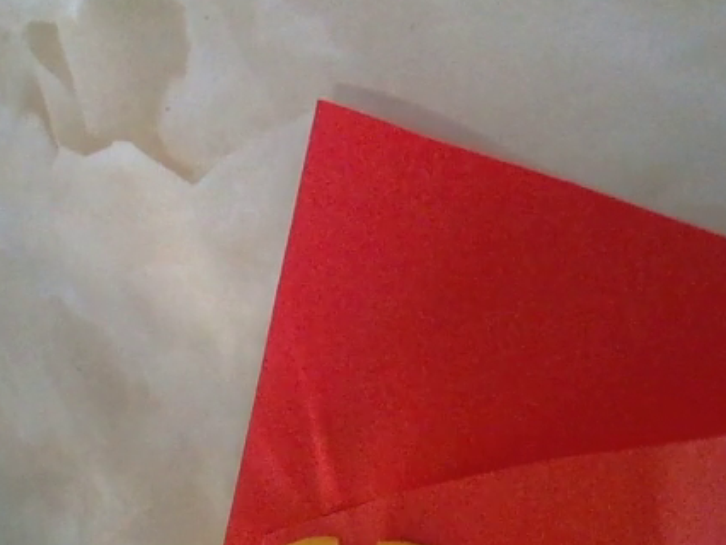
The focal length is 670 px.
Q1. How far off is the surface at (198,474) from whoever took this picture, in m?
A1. 0.110 metres

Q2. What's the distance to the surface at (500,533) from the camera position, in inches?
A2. 3.0 inches

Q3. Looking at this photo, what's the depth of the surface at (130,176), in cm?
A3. 10.7 centimetres

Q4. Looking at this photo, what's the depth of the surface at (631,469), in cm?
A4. 6.7 centimetres

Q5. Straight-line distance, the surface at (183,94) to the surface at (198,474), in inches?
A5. 2.4 inches

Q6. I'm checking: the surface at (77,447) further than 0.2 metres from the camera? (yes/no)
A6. no

